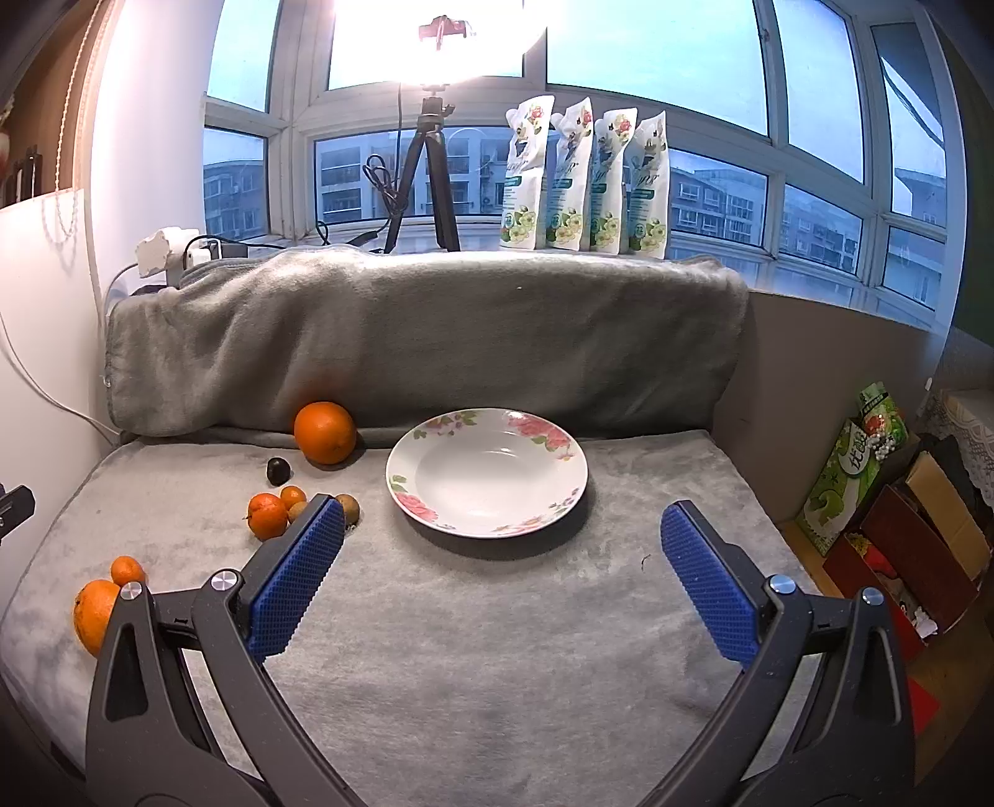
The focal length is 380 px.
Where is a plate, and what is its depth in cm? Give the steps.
Pixel: (435, 503)
Edge pixels: (386, 473), (587, 473)
Span in the image = 587 - 386 = 201 px
Actual span ≈ 17.8 cm
Depth = focal length * actual span / span in the image = 380 * 17.8 / 201 = 33.7 cm
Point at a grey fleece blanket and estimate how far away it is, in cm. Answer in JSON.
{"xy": [497, 621], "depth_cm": 22.6}
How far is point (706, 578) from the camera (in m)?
0.077
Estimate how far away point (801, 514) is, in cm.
55.7
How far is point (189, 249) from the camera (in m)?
0.325
